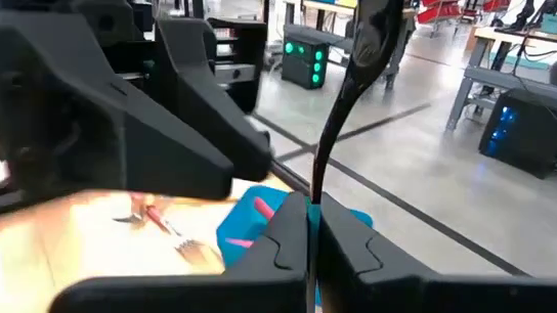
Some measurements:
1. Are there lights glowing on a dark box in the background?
Yes, dark boxes on the floor have glowing lights.
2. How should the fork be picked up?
By its handle, not the tines.
3. Determine whether the blue bin located at (244,216) or the surface at (49,148) is closer to the camera.
The surface at (49,148).
4. Farther one, the surface at (501,182) or the surface at (413,96)?
The surface at (413,96).
5. Nearer to camera: the surface at (415,193), or the surface at (400,128)?
The surface at (415,193).
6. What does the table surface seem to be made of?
It seems to be made of light-coloured wood.
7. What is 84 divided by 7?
84 divided by 7 is 12.
